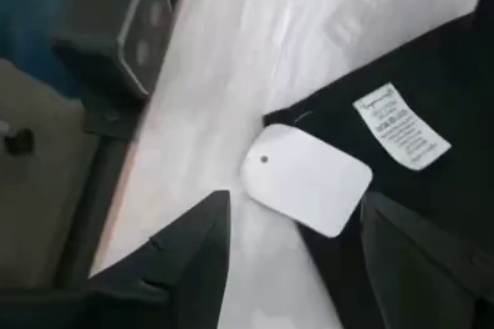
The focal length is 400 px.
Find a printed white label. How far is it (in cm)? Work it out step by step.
Location: (403, 126)
Edges: (367, 95), (431, 162)
Span in pixels = sqrt((431 - 367)^2 + (162 - 95)^2) = 93 px
Physical span ≈ 4.6 cm
Distance from the camera = focal length * physical span / span in pixels = 400 * 4.6 / 93 = 19.8 cm
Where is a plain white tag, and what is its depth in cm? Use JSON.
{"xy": [304, 177], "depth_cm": 18.8}
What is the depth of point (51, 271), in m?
0.165
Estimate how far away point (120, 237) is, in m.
0.171
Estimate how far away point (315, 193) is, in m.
0.187
